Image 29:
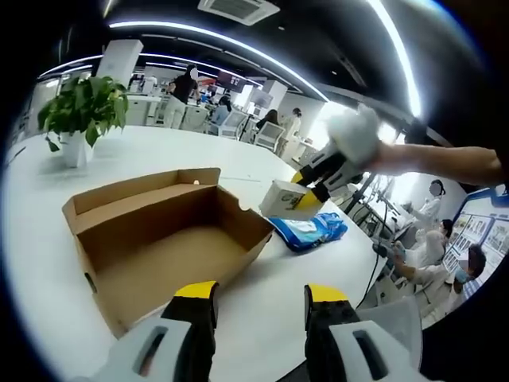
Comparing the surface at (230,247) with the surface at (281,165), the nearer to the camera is the surface at (230,247).
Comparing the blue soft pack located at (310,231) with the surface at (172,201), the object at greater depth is the blue soft pack located at (310,231).
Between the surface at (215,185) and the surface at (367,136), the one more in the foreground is the surface at (367,136).
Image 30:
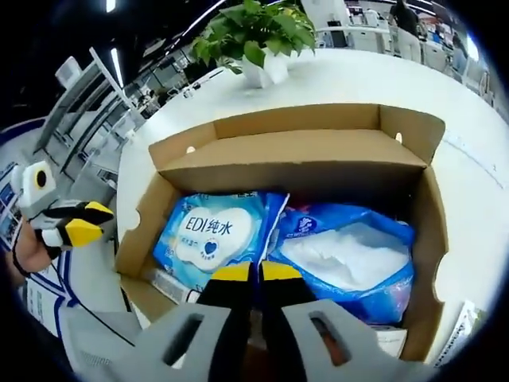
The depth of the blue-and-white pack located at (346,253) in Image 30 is 9.5 cm.
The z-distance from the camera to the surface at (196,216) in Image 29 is 33.3 cm.
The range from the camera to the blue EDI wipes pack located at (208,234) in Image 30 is 16.3 cm.
